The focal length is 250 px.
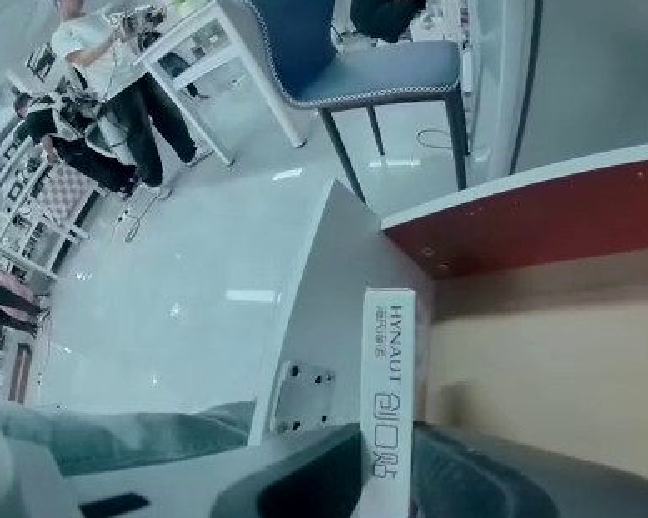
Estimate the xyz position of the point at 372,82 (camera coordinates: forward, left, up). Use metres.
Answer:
(0.506, -0.086, 0.391)

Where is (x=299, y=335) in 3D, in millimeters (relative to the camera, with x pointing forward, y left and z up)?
(137, 15, -42)

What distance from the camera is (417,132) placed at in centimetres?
96.3

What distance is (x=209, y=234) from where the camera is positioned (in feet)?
4.020

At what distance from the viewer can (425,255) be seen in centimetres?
20.2

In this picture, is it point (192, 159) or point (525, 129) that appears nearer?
point (525, 129)

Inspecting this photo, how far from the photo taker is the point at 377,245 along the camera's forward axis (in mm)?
191

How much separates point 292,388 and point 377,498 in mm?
71

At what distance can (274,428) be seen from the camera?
0.382 ft

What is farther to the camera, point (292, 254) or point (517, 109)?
point (292, 254)

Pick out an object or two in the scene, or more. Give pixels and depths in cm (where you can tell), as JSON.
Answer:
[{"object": "small box", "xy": [392, 382], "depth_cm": 8.8}, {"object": "open drawer", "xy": [607, 357]}]

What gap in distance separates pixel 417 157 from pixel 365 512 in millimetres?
1012

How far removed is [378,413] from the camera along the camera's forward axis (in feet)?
0.282

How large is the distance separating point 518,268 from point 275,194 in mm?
1075

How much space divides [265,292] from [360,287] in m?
0.766

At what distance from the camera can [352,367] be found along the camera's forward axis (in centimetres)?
15.3

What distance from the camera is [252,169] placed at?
133.2cm

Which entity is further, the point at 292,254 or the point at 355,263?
the point at 292,254
